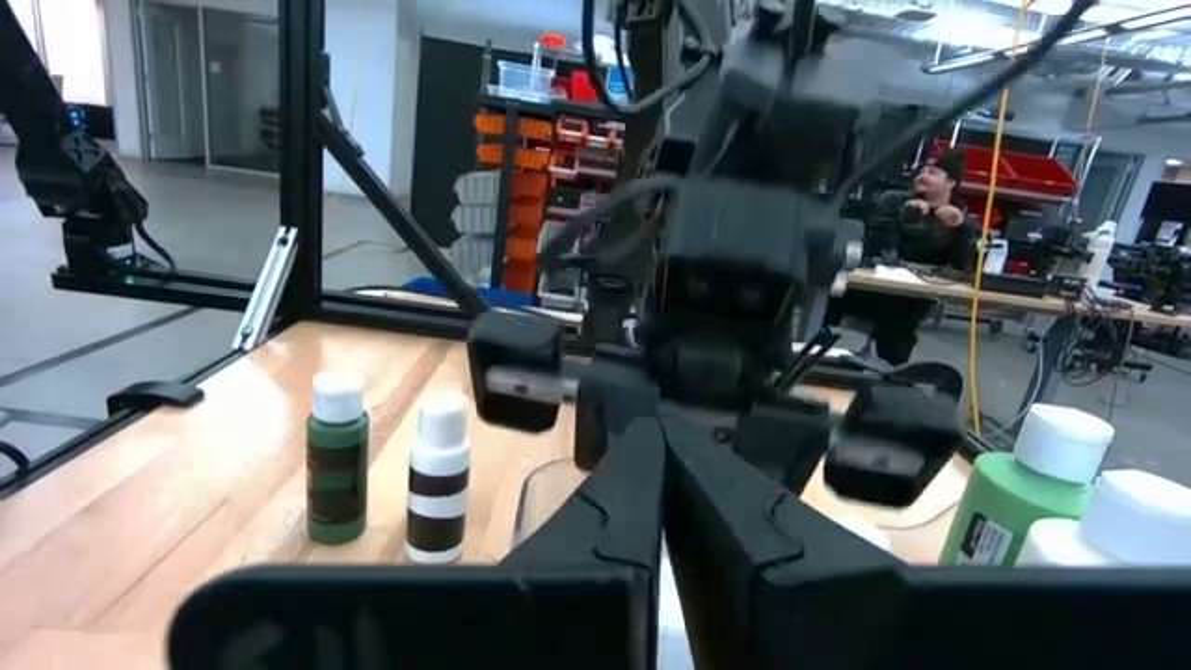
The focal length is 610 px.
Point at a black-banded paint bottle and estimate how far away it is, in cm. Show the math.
Position in the image: (440, 455)
Opposite edges: (410, 475), (468, 479)
Size in the image = √((468 − 410)² + (479 − 475)²) = 58 px
Physical size ≈ 3.1 cm
Depth = focal length × physical size / size in the image = 610 × 3.1 / 58 = 32.6 cm
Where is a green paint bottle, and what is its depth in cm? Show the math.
Position in the image: (337, 425)
Opposite edges: (338, 373), (338, 542)
Size in the image = 542 − 373 = 169 px
Physical size ≈ 10.1 cm
Depth = focal length × physical size / size in the image = 610 × 10.1 / 169 = 36.5 cm
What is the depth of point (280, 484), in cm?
39.8
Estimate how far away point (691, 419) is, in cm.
22.5
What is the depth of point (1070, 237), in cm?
272.2
